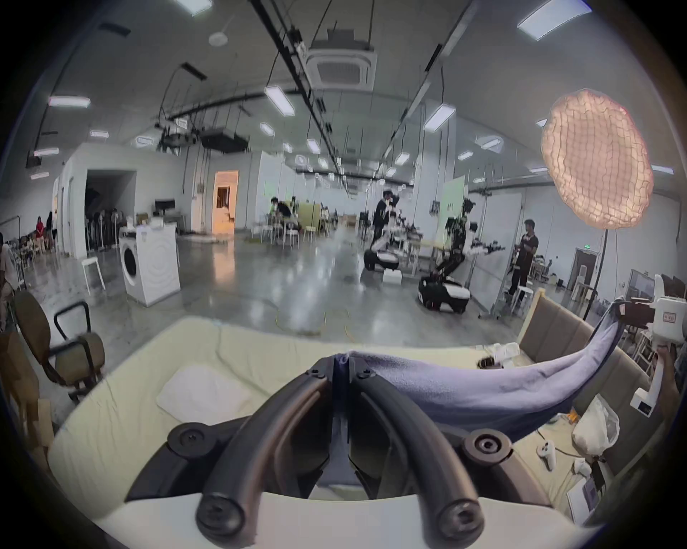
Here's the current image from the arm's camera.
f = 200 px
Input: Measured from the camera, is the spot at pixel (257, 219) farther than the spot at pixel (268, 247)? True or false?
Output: True.
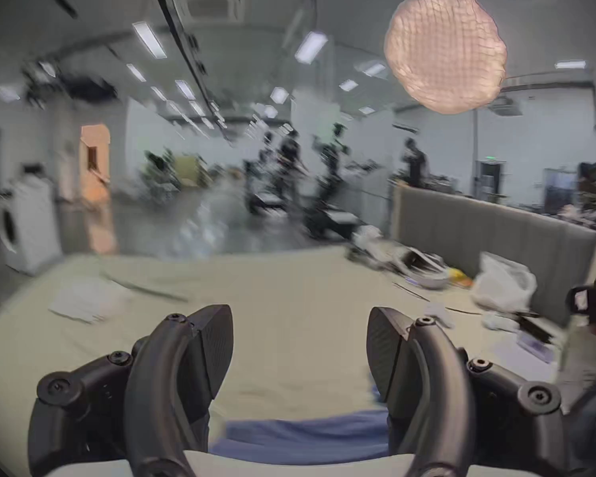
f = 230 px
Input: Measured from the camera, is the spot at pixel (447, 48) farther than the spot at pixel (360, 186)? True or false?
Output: False.
